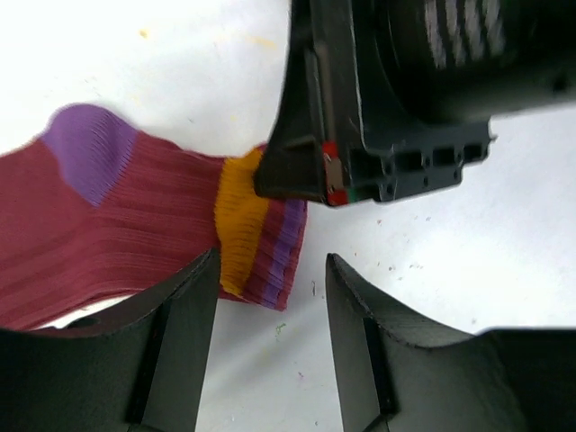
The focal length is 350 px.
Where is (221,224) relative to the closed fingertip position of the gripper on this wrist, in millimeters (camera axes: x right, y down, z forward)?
(-28, -14, 37)

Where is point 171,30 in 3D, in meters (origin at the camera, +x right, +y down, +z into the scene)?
(-0.067, -0.110, 0.204)

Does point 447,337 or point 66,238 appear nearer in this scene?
point 447,337

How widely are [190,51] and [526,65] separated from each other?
18.3 cm

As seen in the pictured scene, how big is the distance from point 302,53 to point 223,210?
8.9 centimetres

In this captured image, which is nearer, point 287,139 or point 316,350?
point 287,139

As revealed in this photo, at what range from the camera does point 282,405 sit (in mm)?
200

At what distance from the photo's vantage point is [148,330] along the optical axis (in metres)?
0.074

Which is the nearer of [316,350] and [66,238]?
[66,238]

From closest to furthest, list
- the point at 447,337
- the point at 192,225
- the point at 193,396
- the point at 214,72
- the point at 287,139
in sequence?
the point at 447,337
the point at 193,396
the point at 287,139
the point at 192,225
the point at 214,72

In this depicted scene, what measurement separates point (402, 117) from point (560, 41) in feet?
0.133

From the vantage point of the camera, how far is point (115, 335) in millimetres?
63

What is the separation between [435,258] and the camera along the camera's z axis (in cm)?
24.5

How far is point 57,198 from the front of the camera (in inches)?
6.54

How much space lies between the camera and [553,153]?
296 millimetres

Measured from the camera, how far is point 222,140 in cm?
20.6

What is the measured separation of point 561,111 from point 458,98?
29.6 centimetres

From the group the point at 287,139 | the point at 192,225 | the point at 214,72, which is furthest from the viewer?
the point at 214,72

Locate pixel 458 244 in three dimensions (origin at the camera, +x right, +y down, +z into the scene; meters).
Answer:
(0.124, 0.019, 0.252)

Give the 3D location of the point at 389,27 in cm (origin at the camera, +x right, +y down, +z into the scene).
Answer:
(2.7, -5.0, 9.2)

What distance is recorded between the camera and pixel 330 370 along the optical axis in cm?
21.1

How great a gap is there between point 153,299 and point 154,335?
0.017m

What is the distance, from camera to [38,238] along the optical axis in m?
0.162

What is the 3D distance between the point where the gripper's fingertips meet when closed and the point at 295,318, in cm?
7.3

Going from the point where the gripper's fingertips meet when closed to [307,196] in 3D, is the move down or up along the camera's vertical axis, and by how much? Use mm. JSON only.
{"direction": "up", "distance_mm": 27}

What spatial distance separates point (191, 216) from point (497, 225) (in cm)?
22.6

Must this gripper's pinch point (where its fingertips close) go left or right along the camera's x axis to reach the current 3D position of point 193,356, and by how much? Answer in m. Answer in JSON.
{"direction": "left", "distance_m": 0.023}
